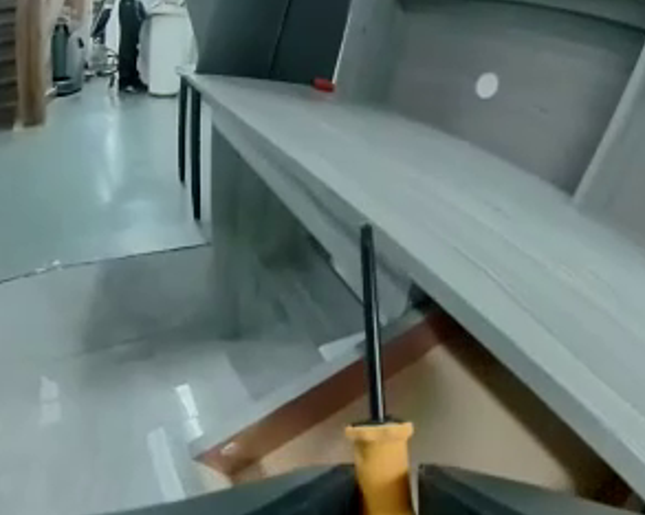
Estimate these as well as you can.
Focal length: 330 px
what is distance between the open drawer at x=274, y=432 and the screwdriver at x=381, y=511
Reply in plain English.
Around 13.4 cm, point to point.
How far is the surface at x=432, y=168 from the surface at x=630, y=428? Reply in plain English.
The distance is about 28.1 cm.
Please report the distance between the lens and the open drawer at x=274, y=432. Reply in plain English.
Somewhere near 21.0 cm.
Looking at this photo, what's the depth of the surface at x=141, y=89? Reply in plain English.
I'd estimate 325.0 cm.
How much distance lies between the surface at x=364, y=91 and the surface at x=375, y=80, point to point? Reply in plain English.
I get 3.9 cm.
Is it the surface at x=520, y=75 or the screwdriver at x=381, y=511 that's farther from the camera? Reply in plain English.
The surface at x=520, y=75 is further away.
